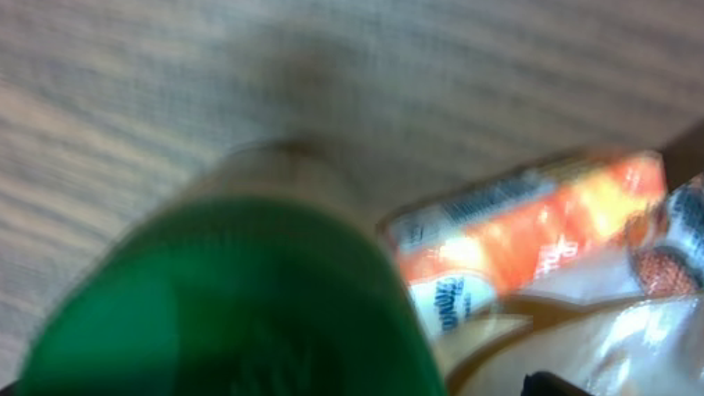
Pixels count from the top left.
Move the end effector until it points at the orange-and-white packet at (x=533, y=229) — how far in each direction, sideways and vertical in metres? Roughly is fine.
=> 0.06 metres right and 0.02 metres up in the tool frame.
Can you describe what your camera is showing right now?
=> A rounded green object is close to the camera at the lower left, with a shiny printed wrapper in orange, white and brown to its right, on a brownish-grey streaked surface.
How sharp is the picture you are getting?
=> It is quite blurry, with even the printed lettering hard to read.
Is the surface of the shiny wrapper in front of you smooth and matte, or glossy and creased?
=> Glossy and creased
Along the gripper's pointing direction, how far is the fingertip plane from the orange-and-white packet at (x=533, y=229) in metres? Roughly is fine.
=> That'd be 0.04 metres.
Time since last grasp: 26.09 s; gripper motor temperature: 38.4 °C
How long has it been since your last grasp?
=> It has been 26.09 s since my last grasp.
